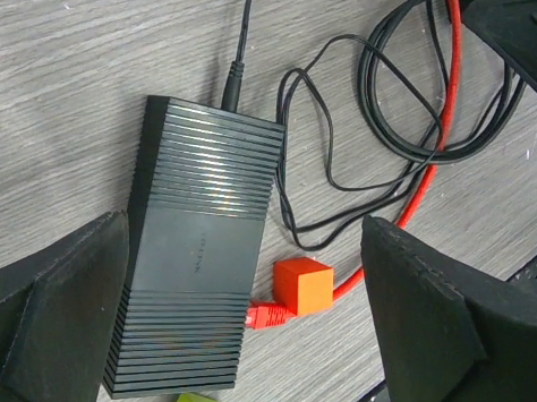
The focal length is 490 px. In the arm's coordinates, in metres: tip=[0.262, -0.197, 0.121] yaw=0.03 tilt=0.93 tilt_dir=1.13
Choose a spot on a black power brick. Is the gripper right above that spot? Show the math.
Black power brick: pixel (210, 150)
Going straight down, the gripper lands at: (150, 190)
Offset right in the picture ~ 0.029 m
Offset up in the picture ~ 0.018 m
Picture right, in the arm's axes = (cos(yaw), sin(yaw)) = (cos(0.03), sin(0.03)) = (1.000, 0.030)
Picture up, in the arm's axes = (-sin(yaw), cos(yaw)) = (-0.030, 1.000)
Move = offset right * picture right + offset up * picture up = 0.029 * (1.000, 0.030) + 0.018 * (-0.030, 1.000) = (0.028, 0.019) m
New position = tip + move = (0.262, -0.197) + (0.028, 0.019) = (0.290, -0.178) m
Distance to move = sqrt(0.028**2 + 0.019**2) = 0.034 m
Lined up (within 0.02 m)? 0.034 >= 0.02, so no
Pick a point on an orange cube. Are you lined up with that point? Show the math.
Orange cube: pixel (303, 289)
Going straight down, the gripper lands at: (150, 190)
Offset right in the picture ~ 0.088 m
Offset up in the picture ~ -0.062 m
Picture right, in the arm's axes = (cos(yaw), sin(yaw)) = (cos(0.03), sin(0.03)) = (1.000, 0.030)
Picture up, in the arm's axes = (-sin(yaw), cos(yaw)) = (-0.030, 1.000)
Move = offset right * picture right + offset up * picture up = 0.088 * (1.000, 0.030) + (-0.062) * (-0.030, 1.000) = (0.090, -0.059) m
New position = tip + move = (0.262, -0.197) + (0.090, -0.059) = (0.352, -0.256) m
Distance to move = sqrt(0.090**2 + (-0.059)**2) = 0.108 m
Lined up (within 0.02 m)? 0.108 >= 0.02, so no
